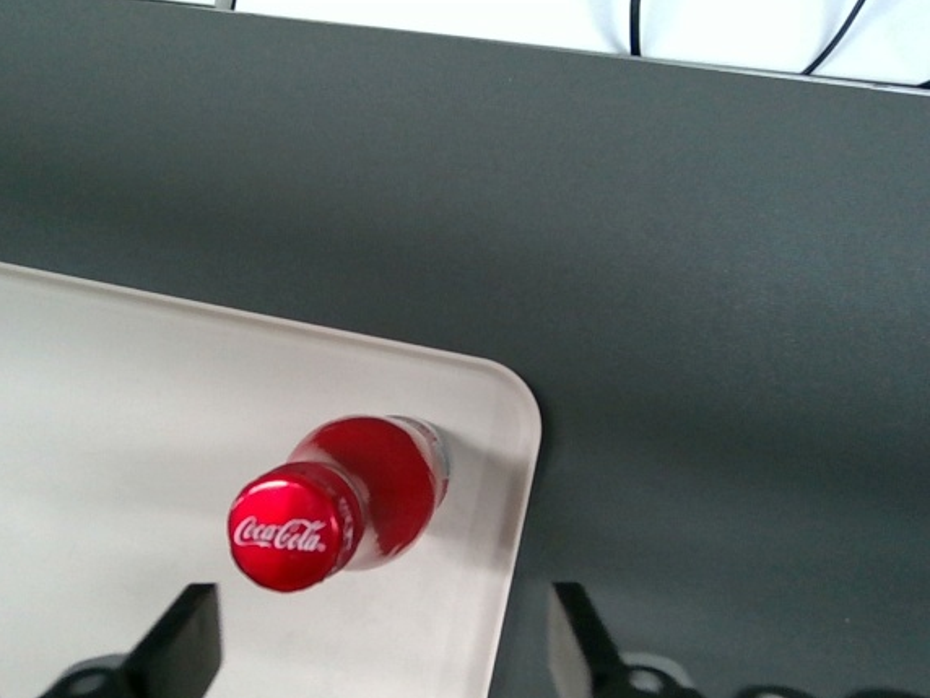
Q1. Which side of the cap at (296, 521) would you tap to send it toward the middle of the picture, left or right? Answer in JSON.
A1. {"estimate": "left"}

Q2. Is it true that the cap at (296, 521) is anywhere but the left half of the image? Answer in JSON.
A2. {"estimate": "no"}

